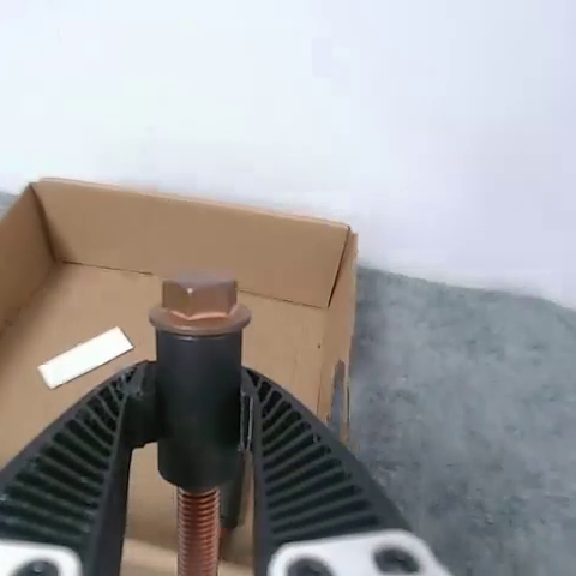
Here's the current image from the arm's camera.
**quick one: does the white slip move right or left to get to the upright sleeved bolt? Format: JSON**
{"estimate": "right"}

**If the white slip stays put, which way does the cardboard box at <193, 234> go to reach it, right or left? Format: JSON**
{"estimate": "left"}

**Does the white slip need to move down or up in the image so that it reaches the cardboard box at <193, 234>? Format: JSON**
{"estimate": "up"}

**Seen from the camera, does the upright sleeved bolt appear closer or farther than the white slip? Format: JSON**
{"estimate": "closer"}

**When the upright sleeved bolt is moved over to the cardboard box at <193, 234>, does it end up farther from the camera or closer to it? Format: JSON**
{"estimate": "farther"}

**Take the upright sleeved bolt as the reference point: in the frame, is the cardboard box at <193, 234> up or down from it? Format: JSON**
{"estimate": "up"}

